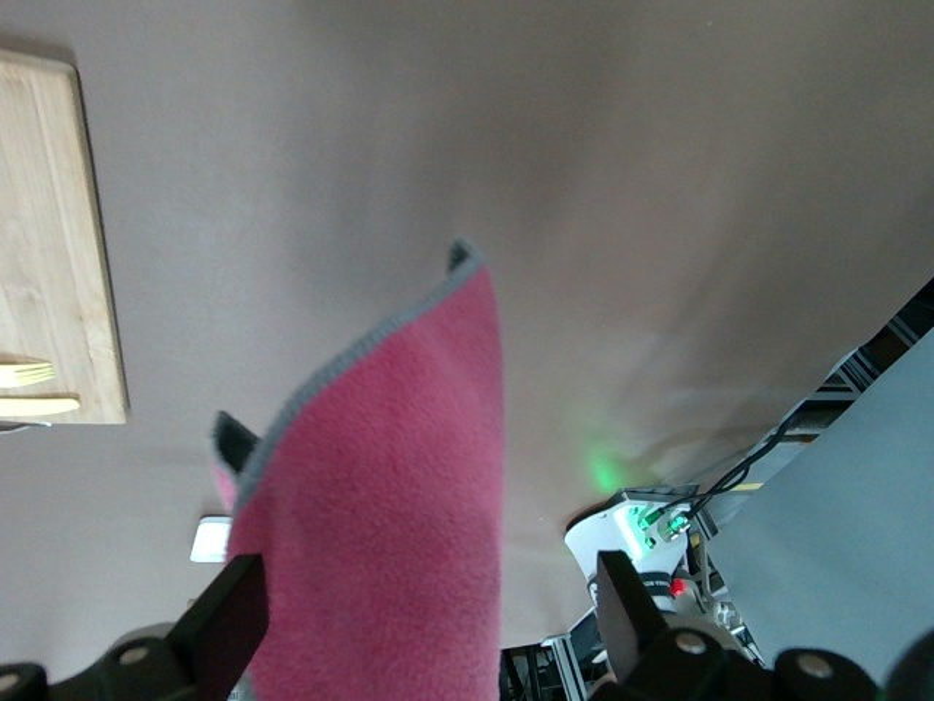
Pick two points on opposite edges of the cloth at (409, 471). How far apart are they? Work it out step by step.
Actual span ≈ 8.1 cm
Opposite edges: (240, 471), (502, 471)
Apparent span = 502 − 240 = 262 px
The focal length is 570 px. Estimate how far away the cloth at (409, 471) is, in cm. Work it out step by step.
Distance = focal length × actual span ÷ apparent span = 570 × 8.1 ÷ 262 = 17.6 cm
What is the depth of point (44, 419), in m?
0.489
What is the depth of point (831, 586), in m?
0.642
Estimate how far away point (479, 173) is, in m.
0.430
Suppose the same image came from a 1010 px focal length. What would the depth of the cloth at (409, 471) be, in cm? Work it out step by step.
Distance = focal length × actual span ÷ apparent span = 1010 × 8.1 ÷ 262 = 31.2 cm
